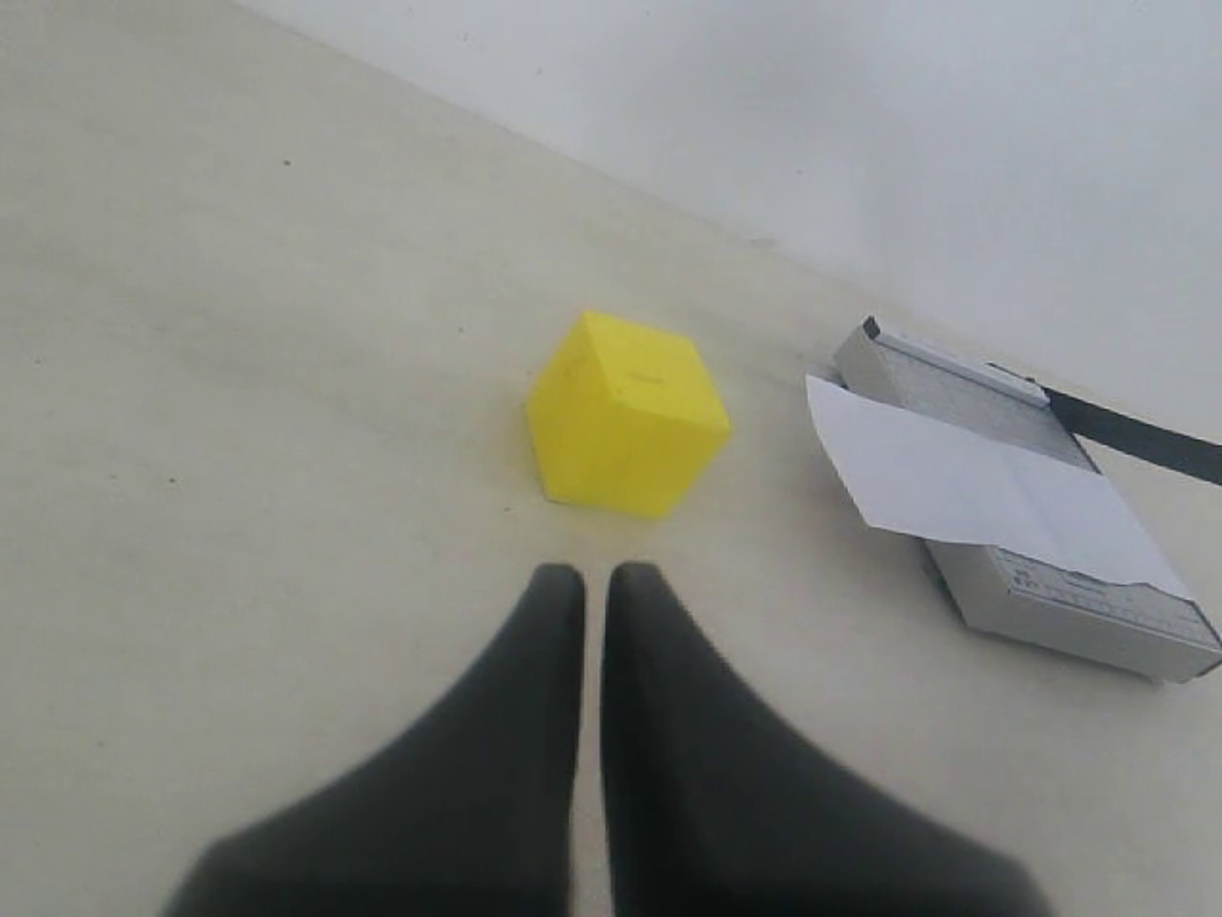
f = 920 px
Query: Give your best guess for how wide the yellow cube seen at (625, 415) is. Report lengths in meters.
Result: 0.089 meters
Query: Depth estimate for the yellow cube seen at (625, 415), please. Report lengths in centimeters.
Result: 36.6 centimeters
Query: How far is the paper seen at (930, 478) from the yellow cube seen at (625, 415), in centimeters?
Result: 22.3 centimeters
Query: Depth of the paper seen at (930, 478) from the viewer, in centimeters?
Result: 50.5 centimeters
